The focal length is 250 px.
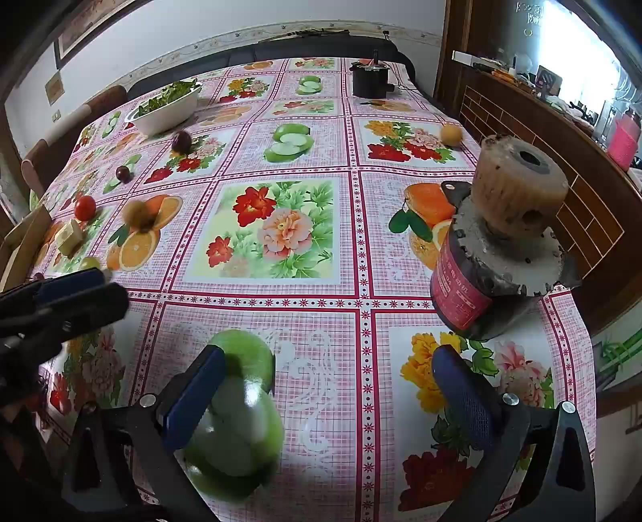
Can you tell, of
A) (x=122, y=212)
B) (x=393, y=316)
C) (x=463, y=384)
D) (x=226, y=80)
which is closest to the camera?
(x=463, y=384)

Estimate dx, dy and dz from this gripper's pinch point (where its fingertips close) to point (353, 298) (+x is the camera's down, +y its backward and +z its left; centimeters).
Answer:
(-2.5, 0.0, -1.2)

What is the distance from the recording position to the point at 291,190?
179 millimetres

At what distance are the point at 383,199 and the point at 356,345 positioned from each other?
0.354 ft

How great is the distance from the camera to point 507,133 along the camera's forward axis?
57.5 centimetres

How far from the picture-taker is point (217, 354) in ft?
0.323

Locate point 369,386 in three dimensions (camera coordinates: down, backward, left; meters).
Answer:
(0.049, -0.103, -0.019)

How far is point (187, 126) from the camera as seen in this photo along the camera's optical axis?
0.285 metres

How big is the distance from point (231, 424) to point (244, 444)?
0.037 ft

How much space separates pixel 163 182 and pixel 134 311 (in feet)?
0.502

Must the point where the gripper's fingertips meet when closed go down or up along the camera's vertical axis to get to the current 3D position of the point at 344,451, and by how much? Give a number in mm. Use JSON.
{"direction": "down", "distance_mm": 37}

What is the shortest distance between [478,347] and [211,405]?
13.8 cm

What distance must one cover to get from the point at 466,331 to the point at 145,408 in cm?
14.1

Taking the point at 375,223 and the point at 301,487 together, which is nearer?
the point at 301,487

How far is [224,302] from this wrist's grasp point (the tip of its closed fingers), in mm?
63

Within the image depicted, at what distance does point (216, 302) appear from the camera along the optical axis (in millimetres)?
130

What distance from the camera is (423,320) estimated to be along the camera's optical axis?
0.399ft

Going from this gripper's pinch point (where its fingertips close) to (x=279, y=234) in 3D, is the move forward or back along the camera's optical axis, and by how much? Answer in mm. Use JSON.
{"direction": "forward", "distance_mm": 27}

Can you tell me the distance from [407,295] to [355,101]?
0.315m

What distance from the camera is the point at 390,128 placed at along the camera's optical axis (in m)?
0.234

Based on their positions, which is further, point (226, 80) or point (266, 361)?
point (226, 80)

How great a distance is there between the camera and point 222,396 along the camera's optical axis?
99 millimetres

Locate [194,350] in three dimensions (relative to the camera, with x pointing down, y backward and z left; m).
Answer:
(0.039, -0.113, 0.070)

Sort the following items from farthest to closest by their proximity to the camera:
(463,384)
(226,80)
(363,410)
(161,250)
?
(226,80) → (161,250) → (363,410) → (463,384)

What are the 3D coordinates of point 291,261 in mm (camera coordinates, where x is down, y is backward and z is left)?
(-9, -144, 21)

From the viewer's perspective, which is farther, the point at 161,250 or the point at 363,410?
the point at 161,250

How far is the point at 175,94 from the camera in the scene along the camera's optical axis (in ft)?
0.849
